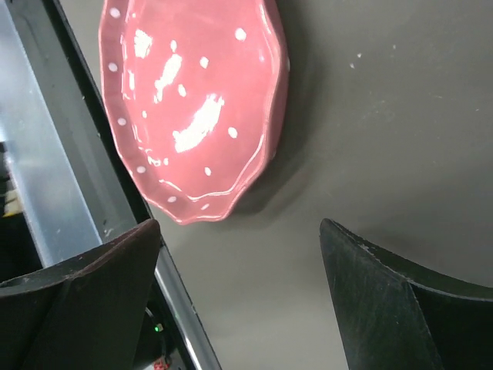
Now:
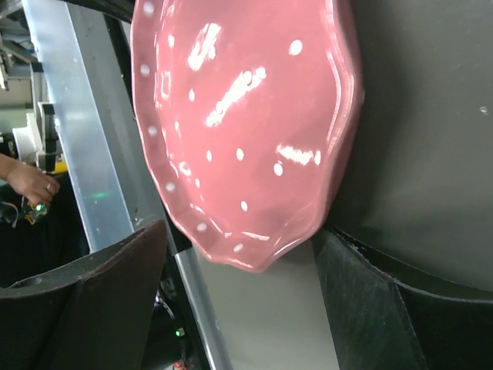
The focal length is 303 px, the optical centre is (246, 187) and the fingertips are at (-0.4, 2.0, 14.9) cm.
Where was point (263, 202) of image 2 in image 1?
[223, 164]
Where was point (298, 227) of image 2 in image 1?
[251, 170]
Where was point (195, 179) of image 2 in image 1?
[164, 159]
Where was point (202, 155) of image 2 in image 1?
[169, 135]
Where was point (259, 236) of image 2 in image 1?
[222, 192]
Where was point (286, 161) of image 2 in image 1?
[239, 125]
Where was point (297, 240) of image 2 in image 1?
[251, 179]
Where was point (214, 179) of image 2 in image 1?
[181, 155]
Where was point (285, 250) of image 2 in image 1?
[242, 191]
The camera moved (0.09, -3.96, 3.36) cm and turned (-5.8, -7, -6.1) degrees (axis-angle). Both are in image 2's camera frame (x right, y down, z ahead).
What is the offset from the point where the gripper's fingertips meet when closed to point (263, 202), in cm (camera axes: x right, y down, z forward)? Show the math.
In image 1: (223, 164)
Lens distortion: small
With the camera's turn undone = (223, 164) rotated by (5.8, 7, 6.1) degrees = (264, 133)
Disparity in y = 133 − 202 = -69 px
Pixels from centre = 133 − 187 = -54 px
Depth = (focal length × move down − pixels from centre × move ahead) / disparity = (303 × (-3.96) − (-54) × 3.36) / (-69) = (-1199.88 − (-181.44)) / (-69) = -1018.44 / (-69) = 14.8 cm
Right of the camera = (x − centre x) × depth / focal length = (263 − 246) × 14.8 / 303 = 0.8 cm
Down from the camera = (y − centre y) × depth / focal length = (202 − 187) × 14.8 / 303 = 0.7 cm
From the fingertips = (right, down, depth) − fingertips = (0.8, 0.7, 14.8) − (-0.4, 2.0, 14.9) = (1.2, -1.3, -0.1) cm
If I closed now, would that point be between the fingertips? maybe
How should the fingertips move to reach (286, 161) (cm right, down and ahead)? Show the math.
In image 1: (239, 125)
Lens distortion: small
With the camera's turn undone = (239, 125) rotated by (5.8, 7, 6.1) degrees = (285, 93)
Disparity in y = 93 − 161 = -68 px
Pixels from centre = 93 − 187 = -94 px
Depth = (focal length × move down − pixels from centre × move ahead) / disparity = (303 × (-3.96) − (-94) × 3.36) / (-68) = (-1199.88 − (-315.84)) / (-68) = -884.04 / (-68) = 13.0 cm
Right of the camera = (x − centre x) × depth / focal length = (286 − 246) × 13.0 / 303 = 1.7 cm
Down from the camera = (y − centre y) × depth / focal length = (161 − 187) × 13.0 / 303 = -1.1 cm
From the fingertips = (right, down, depth) − fingertips = (1.7, -1.1, 13.0) − (-0.4, 2.0, 14.9) = (2.1, -3.1, -1.9) cm
If I closed now, would that point be between the fingertips? no
